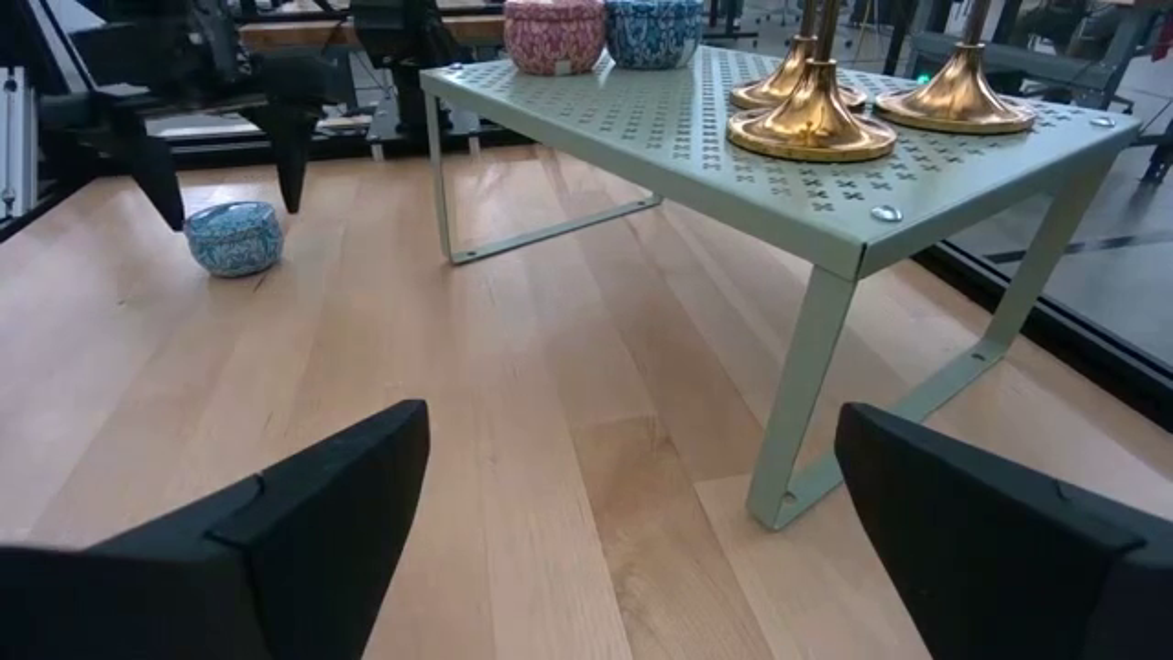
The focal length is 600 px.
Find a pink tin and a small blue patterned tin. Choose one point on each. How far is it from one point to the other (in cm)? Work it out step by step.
Pink tin: pixel (552, 28), depth ≈ 34.8 cm
Small blue patterned tin: pixel (233, 230), depth ≈ 41.7 cm
Gap in the image plane ≈ 25.2 cm
Depth gap = 41.7 - 34.8 = 6.9 cm
Straight-line distance = sqrt(gap in the image plane^2 + depth gap^2) = sqrt(25.2^2 + 6.9^2) = 26.1 cm
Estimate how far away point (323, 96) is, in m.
0.413
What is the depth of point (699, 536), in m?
0.246
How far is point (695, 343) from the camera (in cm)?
36.2
